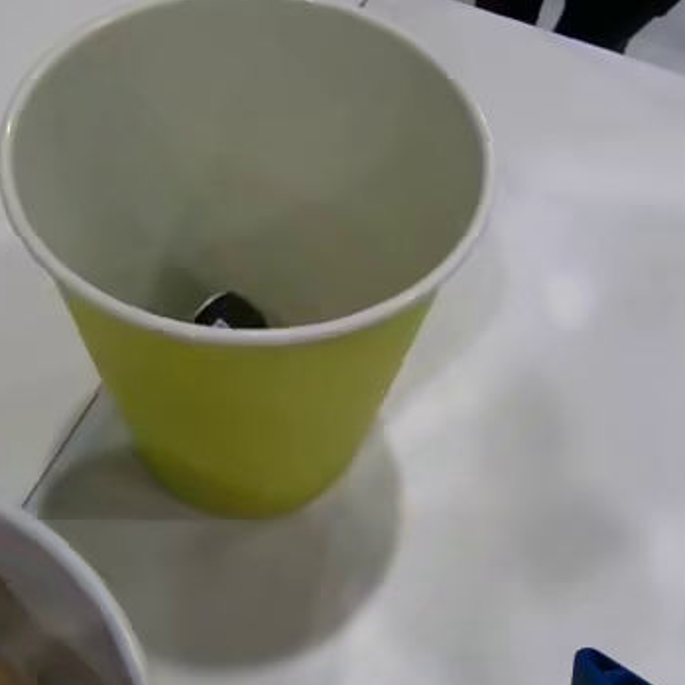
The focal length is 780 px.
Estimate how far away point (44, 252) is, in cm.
28.8
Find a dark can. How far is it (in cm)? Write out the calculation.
Pixel: (227, 308)
Edges: (199, 307), (263, 313)
Size in pixels = √((263 - 199)² + (313 - 307)²) = 64 px
Physical size ≈ 4.4 cm
Distance from the camera = focal length · physical size / size in pixels = 780 · 4.4 / 64 = 53.6 cm
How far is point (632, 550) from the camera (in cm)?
49.3
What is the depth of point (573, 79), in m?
0.70
